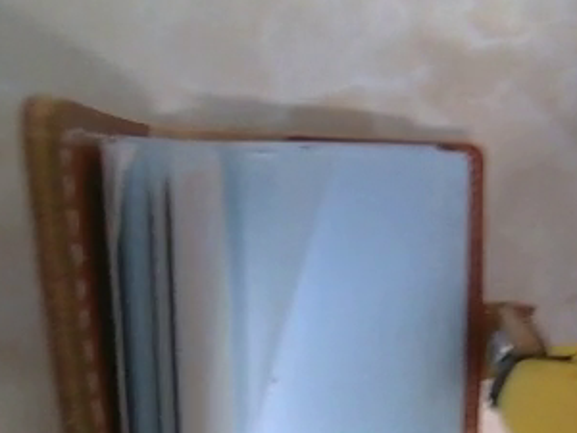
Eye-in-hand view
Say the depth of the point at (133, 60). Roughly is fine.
141 mm
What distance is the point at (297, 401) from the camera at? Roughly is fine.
155 mm
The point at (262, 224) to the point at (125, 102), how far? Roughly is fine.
33 mm
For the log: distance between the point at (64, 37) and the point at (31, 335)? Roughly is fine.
50 mm
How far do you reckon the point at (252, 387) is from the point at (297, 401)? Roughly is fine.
11 mm
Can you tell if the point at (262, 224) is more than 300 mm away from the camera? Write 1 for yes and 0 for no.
0
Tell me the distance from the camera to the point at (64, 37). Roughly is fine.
134 mm
